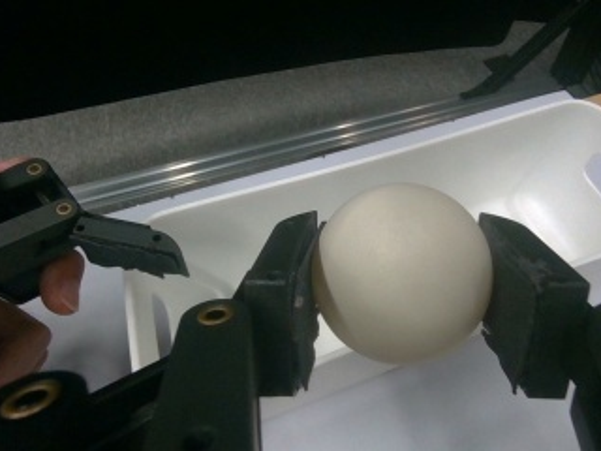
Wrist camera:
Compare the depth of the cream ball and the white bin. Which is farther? white bin
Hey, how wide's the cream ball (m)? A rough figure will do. 0.04
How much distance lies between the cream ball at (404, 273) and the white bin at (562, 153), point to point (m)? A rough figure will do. 0.24
